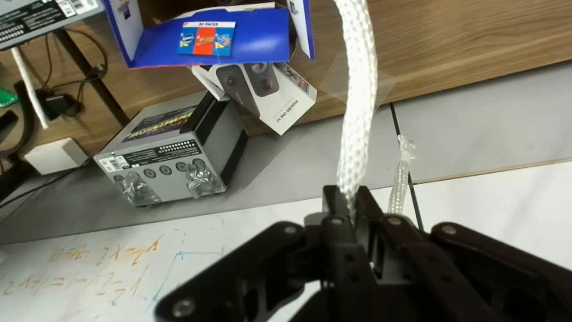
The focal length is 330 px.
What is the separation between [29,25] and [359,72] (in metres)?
0.552

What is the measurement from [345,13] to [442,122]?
54.8cm

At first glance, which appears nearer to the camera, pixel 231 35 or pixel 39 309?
pixel 231 35

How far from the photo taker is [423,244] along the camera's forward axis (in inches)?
4.15

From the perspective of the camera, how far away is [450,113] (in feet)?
2.080

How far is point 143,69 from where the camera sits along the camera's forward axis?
73.2cm

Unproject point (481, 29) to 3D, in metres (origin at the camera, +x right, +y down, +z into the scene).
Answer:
(0.346, -0.238, 0.586)

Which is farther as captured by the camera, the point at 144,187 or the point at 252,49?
the point at 144,187

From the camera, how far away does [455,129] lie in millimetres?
596

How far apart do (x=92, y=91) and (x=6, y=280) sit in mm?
449

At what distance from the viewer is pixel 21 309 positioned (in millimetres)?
605

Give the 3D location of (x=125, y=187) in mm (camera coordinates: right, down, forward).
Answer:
(-329, 49, 667)

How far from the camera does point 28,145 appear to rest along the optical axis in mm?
930

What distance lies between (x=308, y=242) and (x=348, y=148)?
0.176 ft

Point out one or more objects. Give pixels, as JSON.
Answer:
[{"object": "white rope", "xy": [359, 80]}]

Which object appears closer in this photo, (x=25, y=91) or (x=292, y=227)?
(x=292, y=227)

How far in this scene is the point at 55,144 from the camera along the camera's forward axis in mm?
887

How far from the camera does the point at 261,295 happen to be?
0.105 m
